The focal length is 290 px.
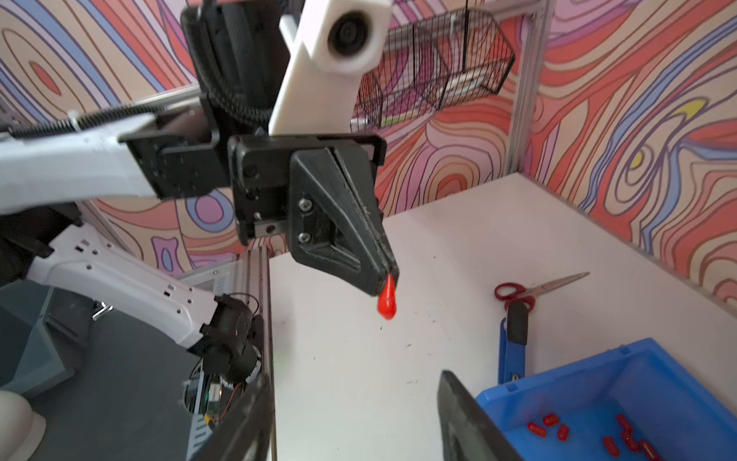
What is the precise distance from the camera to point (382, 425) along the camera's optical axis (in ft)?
1.375

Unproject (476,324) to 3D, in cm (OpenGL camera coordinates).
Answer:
(18.8, -15.3, -51.1)

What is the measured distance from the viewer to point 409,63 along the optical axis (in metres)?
0.587

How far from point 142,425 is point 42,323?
251 millimetres

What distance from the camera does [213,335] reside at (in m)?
0.398

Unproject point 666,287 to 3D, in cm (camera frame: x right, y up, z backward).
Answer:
(50.9, -9.0, -51.3)

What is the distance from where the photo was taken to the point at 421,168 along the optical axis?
0.764m

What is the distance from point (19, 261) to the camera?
0.283m

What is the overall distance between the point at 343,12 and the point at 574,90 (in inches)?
27.83

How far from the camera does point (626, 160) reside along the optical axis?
576 mm

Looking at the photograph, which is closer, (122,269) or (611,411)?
(122,269)

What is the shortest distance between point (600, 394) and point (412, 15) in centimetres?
64.5

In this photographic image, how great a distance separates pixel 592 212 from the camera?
67.3cm

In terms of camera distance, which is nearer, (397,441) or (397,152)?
(397,441)

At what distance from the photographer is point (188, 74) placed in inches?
19.45

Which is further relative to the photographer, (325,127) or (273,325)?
(273,325)

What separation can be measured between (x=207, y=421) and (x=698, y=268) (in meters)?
0.850
